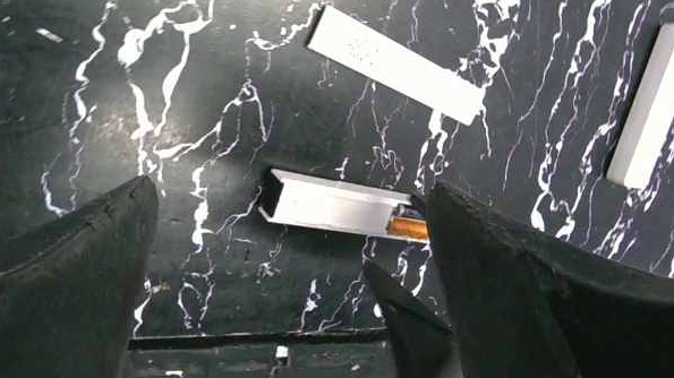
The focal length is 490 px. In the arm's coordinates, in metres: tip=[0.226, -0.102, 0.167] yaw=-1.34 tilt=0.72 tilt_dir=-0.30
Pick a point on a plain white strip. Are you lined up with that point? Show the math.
Plain white strip: pixel (348, 42)
Going straight down, the gripper lands at: (186, 93)
Error right in the image: about 0.102 m
Error up in the image: about 0.025 m
Image right, in the arm's axes = (cos(yaw), sin(yaw)) = (cos(-1.34), sin(-1.34)) = (0.229, -0.973)
Image up, in the arm's axes = (-sin(yaw), cos(yaw)) = (0.973, 0.229)
Move = error right * image right + error up * image up = 0.102 * (0.229, -0.973) + 0.025 * (0.973, 0.229) = (0.048, -0.094) m
Goal = tip + move = (0.226, -0.102) + (0.048, -0.094) = (0.274, -0.196) m
Distance to move = sqrt(0.048^2 + (-0.094)^2) = 0.106 m
Lined up (within 0.02 m)? 0.106 >= 0.02, so no
